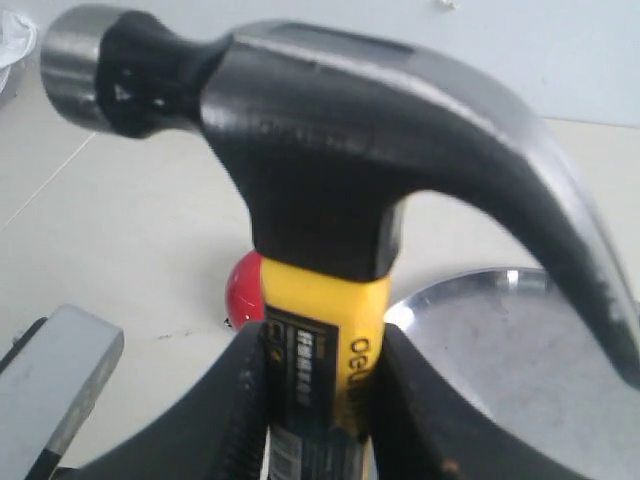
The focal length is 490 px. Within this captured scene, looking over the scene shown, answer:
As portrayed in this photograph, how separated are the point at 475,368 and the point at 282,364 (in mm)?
309

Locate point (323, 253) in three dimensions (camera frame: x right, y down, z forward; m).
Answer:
(0.001, 0.005, 0.083)

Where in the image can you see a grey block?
(51, 385)

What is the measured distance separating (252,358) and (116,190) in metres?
0.610

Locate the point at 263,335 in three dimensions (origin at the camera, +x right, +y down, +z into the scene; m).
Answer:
(-0.012, 0.024, 0.105)

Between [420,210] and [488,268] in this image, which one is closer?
[488,268]

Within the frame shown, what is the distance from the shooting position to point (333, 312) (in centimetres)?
9.0

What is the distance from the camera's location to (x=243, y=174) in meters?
0.077

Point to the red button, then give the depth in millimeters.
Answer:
(242, 289), 397 millimeters

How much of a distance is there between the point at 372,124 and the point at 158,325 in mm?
470

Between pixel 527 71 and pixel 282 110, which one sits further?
pixel 527 71

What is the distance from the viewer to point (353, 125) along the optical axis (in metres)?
0.067

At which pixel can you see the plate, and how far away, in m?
(521,339), 0.373 m

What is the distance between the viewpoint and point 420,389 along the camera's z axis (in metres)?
0.086

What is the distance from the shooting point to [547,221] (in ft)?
0.224

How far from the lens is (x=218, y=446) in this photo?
67mm

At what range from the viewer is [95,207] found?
0.639 meters

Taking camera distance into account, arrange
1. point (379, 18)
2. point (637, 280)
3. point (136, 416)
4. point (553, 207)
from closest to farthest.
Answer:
point (553, 207) < point (637, 280) < point (136, 416) < point (379, 18)

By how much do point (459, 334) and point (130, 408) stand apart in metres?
0.294

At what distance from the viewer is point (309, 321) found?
0.302 feet
